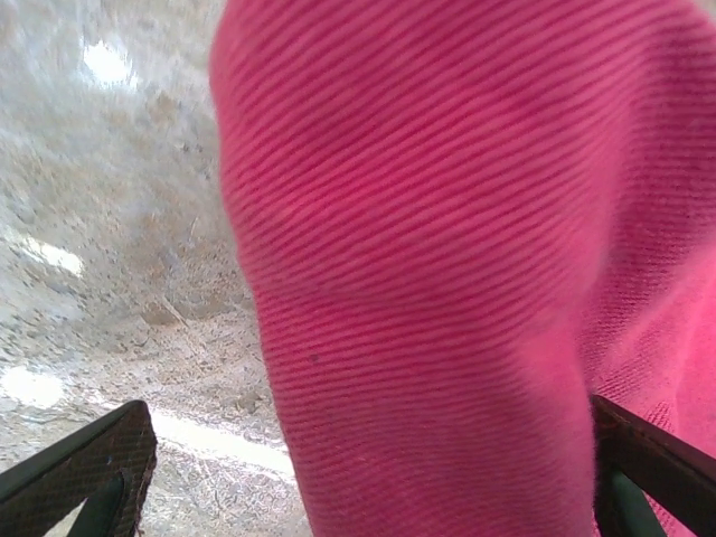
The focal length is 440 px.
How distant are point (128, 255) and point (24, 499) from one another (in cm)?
5.8

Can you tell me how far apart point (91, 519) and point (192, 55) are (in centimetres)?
9.8

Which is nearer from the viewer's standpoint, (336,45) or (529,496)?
(336,45)

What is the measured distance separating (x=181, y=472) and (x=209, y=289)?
0.054 metres

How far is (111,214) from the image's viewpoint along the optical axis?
4.01 inches

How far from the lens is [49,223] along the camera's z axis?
9.9cm

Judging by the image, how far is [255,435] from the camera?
12.6 cm

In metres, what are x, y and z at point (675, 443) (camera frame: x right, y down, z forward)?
(0.051, 0.028, 0.070)

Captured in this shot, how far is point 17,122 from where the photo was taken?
9.3cm

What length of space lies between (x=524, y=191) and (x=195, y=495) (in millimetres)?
121

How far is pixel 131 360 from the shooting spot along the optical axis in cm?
11.1

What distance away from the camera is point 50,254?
0.101 m

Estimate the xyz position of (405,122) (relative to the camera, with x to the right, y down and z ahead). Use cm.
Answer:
(0.7, -2.1, 6.0)

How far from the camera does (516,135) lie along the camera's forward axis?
59 millimetres

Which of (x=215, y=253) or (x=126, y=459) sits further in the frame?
(x=215, y=253)

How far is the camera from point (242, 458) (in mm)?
127

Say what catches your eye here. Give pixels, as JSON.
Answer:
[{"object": "pants", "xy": [448, 280]}]

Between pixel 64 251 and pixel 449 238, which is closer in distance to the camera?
pixel 449 238
